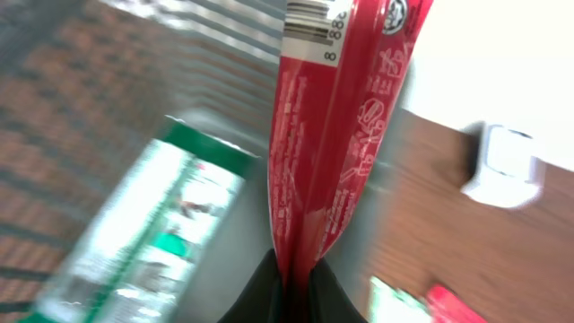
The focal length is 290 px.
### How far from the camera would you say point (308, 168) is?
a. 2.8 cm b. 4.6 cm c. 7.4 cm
c

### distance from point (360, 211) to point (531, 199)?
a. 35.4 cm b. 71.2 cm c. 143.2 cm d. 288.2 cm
a

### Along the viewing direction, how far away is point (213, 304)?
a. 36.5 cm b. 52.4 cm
a

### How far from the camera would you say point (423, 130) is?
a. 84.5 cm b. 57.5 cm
b

